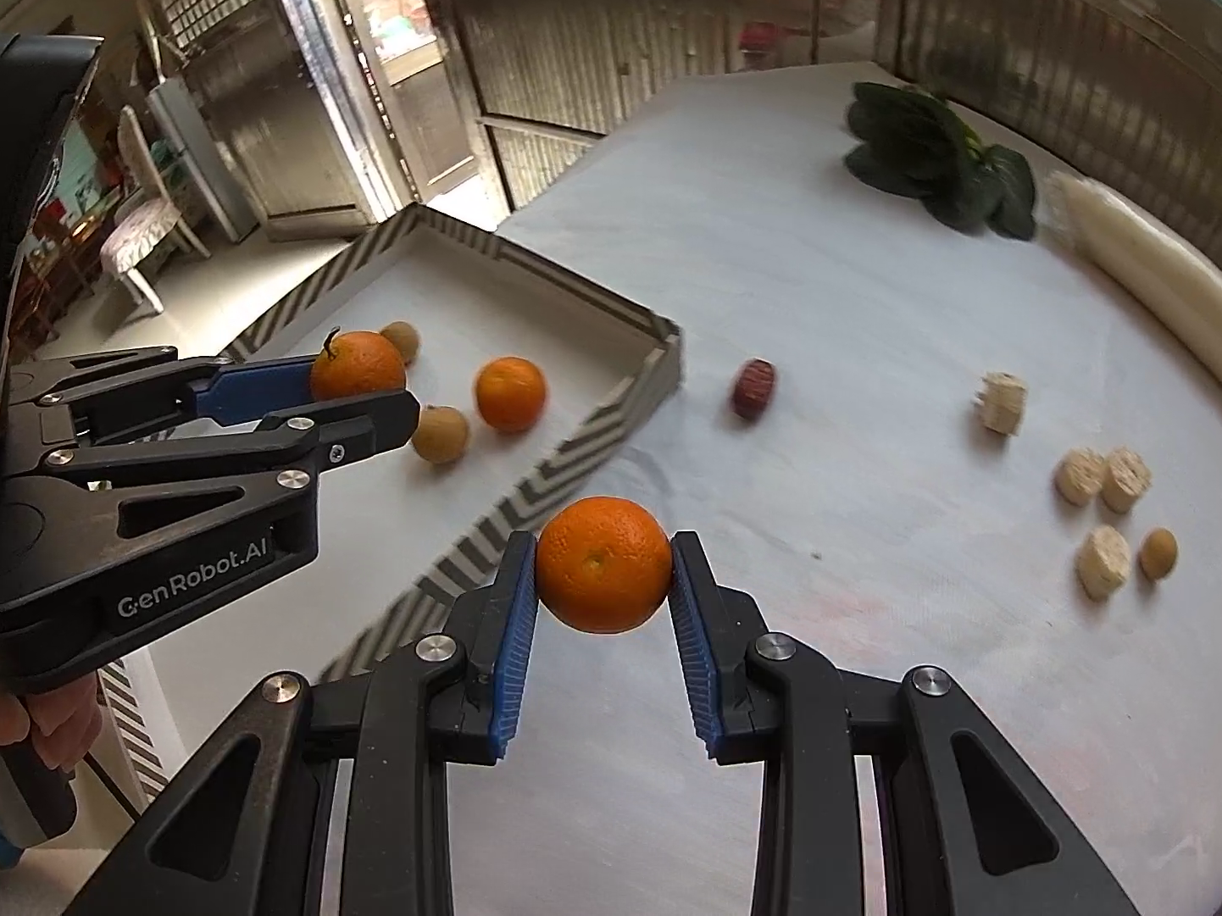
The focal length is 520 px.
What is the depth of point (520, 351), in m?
0.269
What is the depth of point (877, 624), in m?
0.167
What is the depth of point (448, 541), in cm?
21.4
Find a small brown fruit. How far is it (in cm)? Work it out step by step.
Position in the image: (441, 440)
Edges: (431, 463), (452, 407)
Apparent size = √((452 − 431)² + (463 − 407)²) = 60 px
Real size ≈ 2.6 cm
Depth = focal length × real size ÷ apparent size = 520 × 2.6 ÷ 60 = 22.5 cm
